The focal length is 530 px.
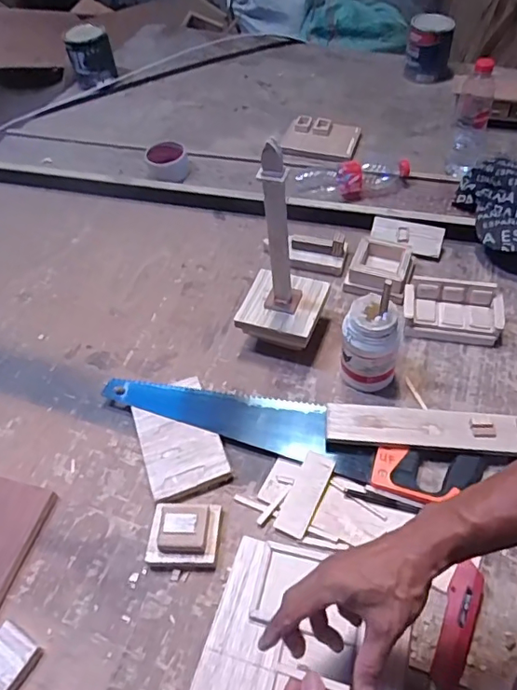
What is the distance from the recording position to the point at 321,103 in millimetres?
1294

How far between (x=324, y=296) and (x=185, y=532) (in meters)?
0.38

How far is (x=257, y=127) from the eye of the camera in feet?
4.09

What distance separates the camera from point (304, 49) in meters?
1.47

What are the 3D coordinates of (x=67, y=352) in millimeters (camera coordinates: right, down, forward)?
(-298, 10, 848)

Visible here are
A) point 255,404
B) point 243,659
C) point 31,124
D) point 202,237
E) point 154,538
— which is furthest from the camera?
point 31,124

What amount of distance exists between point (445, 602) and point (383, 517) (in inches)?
4.28

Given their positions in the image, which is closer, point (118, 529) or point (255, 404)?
point (118, 529)

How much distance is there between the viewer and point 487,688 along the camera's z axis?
54.2cm

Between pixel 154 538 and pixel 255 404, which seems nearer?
pixel 154 538

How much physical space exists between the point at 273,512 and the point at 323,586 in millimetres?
230

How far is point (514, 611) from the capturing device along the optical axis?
1.906 feet

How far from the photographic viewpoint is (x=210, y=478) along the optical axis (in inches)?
26.98

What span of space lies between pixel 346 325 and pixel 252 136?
2.341 feet

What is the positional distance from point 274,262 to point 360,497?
32.8 centimetres

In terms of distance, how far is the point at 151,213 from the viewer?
3.414 ft

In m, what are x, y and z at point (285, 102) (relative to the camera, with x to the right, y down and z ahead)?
(0.070, -0.618, 1.298)

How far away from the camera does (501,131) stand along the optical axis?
1112 mm

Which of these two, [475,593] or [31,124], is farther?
[31,124]

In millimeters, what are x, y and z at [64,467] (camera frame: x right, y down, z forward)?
(-257, 161, 731)

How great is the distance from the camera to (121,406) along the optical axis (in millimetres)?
778

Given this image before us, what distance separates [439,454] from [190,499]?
321mm

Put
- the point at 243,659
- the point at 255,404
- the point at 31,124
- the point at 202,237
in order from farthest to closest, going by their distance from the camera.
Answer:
the point at 31,124
the point at 202,237
the point at 255,404
the point at 243,659
